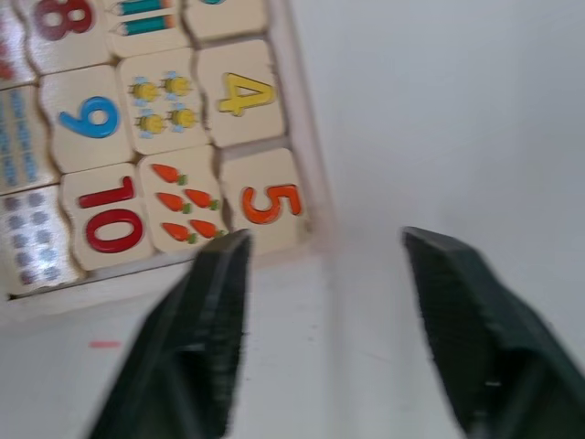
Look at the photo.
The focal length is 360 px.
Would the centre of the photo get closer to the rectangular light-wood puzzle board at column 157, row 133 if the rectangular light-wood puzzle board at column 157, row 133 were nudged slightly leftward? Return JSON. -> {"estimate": "no"}
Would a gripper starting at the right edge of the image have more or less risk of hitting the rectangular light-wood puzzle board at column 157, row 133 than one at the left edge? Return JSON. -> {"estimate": "less"}
